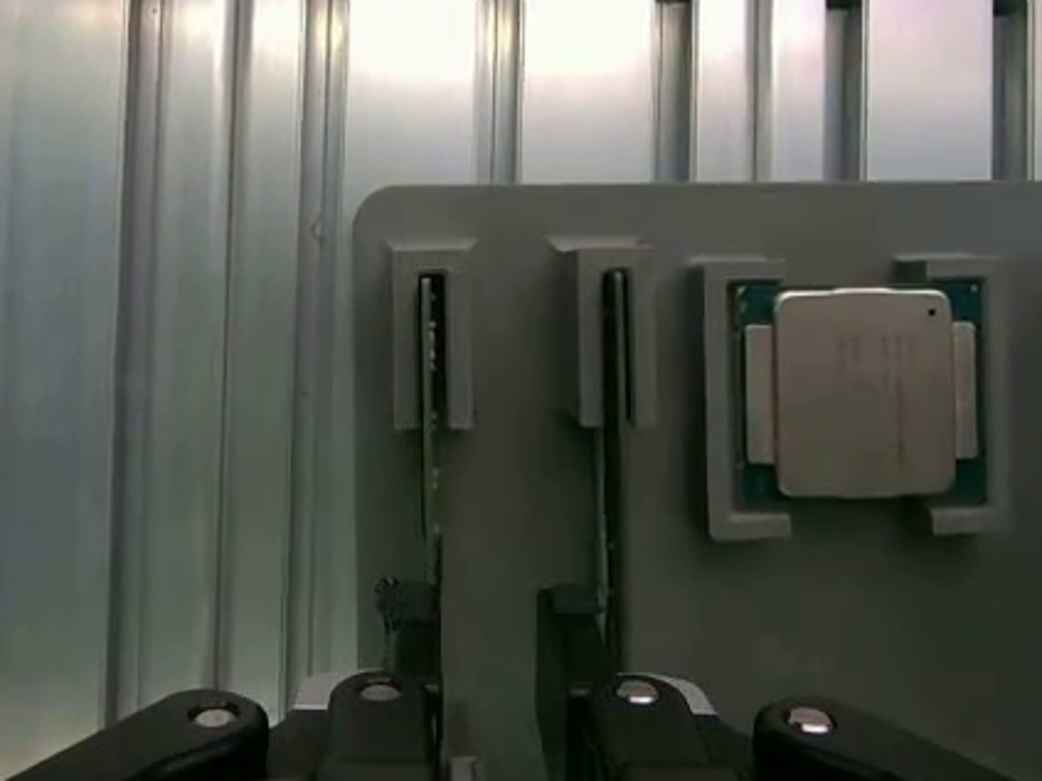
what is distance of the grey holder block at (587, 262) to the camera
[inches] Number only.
7.5
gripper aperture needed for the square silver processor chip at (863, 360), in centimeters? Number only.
3.7
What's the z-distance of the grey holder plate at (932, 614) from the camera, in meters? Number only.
0.211
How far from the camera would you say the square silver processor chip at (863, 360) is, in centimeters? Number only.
19.9
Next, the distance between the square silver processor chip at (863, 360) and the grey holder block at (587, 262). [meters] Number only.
0.063
